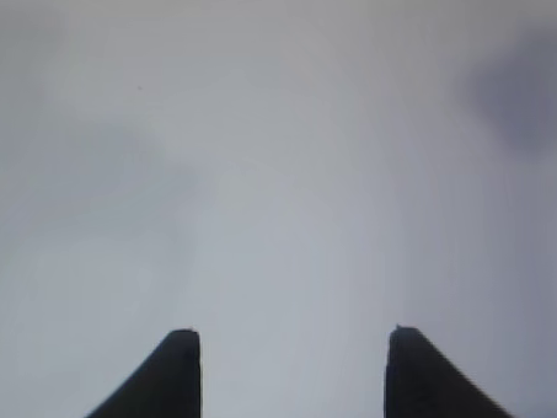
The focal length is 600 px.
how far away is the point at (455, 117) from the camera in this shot 35.0 cm.
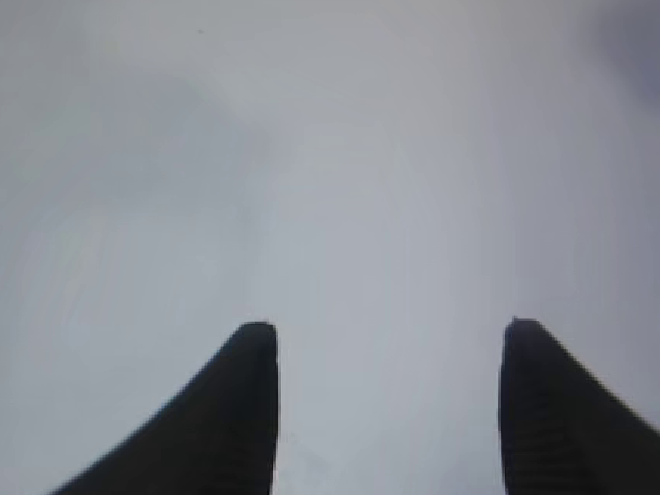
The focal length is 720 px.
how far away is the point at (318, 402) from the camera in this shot 36.9 cm.
